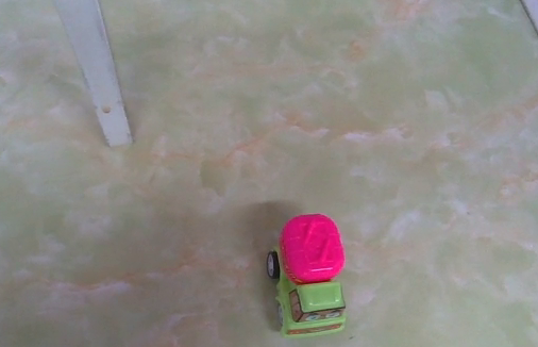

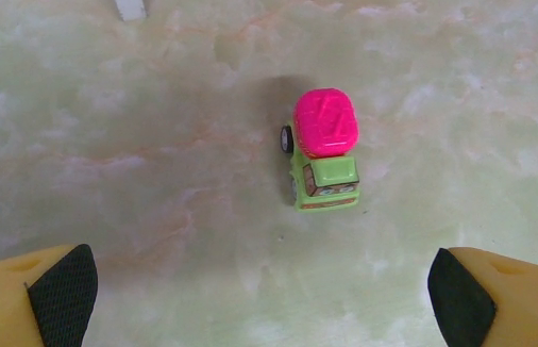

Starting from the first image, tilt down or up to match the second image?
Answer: Down
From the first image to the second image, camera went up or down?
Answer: Down
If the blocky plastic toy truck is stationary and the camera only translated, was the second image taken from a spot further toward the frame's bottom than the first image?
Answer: Yes
